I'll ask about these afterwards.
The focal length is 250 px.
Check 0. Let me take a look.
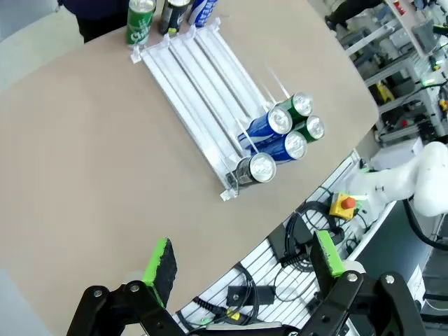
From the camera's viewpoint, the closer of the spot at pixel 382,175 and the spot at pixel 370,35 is the spot at pixel 382,175.
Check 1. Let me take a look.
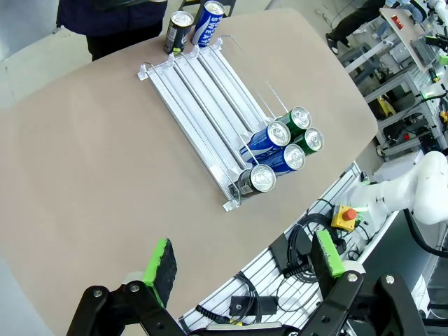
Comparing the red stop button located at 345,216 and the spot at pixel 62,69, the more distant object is the spot at pixel 62,69.
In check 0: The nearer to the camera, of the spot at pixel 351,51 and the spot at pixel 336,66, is the spot at pixel 336,66.
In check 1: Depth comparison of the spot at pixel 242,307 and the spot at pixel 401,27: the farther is the spot at pixel 401,27.
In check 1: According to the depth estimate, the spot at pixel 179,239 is 51 cm from the camera.
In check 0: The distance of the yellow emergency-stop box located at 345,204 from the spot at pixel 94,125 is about 74 cm.
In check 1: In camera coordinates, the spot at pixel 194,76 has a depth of 60 cm.
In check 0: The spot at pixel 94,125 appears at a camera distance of 46 cm.
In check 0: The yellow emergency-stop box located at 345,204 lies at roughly 75 cm from the camera.
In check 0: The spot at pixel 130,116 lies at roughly 49 cm from the camera.
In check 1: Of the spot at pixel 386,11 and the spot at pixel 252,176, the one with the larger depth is the spot at pixel 386,11.
